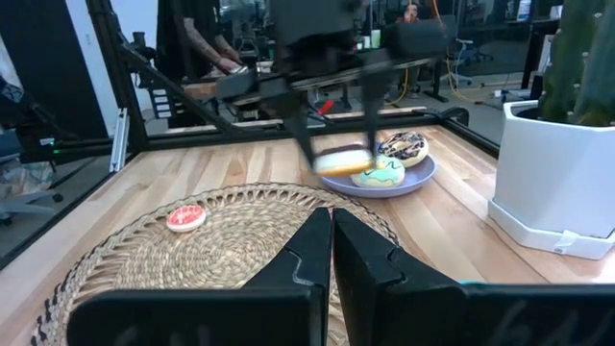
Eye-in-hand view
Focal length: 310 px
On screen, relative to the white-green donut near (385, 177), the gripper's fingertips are lower.
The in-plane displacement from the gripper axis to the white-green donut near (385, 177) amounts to 0.105 m right and 0.111 m down.
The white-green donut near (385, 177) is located 0.368 m from the end effector's fingertips.
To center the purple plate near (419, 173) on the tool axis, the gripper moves 0.169 m right and 0.120 m down.
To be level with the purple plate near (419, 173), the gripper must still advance 0.376 m.
